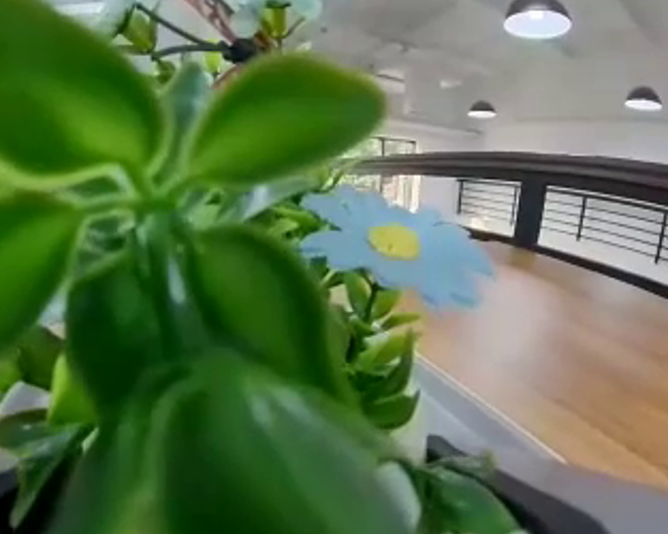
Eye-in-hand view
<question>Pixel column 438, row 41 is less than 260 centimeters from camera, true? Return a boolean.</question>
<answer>false</answer>
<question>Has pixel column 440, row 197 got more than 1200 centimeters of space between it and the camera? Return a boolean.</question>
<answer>false</answer>
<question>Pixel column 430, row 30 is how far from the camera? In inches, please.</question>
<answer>175.9 inches</answer>
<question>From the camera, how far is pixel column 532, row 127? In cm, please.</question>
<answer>554.2 centimeters</answer>
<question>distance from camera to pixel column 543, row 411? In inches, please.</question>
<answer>8.3 inches</answer>
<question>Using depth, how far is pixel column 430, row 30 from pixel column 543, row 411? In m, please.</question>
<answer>5.790 meters</answer>
